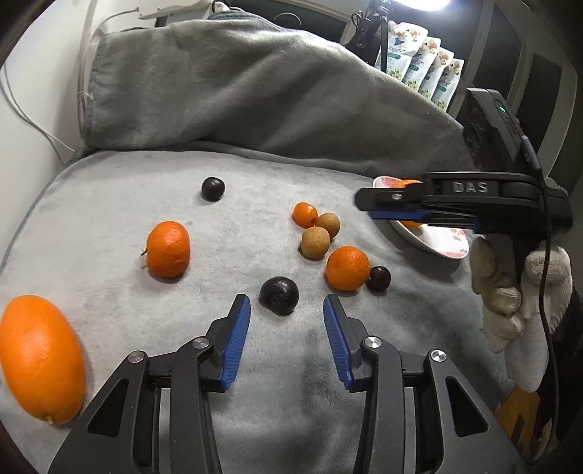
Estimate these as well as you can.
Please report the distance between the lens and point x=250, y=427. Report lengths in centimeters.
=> 9.2 cm
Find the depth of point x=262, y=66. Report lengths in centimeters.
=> 22.1 cm
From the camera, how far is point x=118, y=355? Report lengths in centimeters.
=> 9.6 cm
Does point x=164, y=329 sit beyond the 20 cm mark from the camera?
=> No
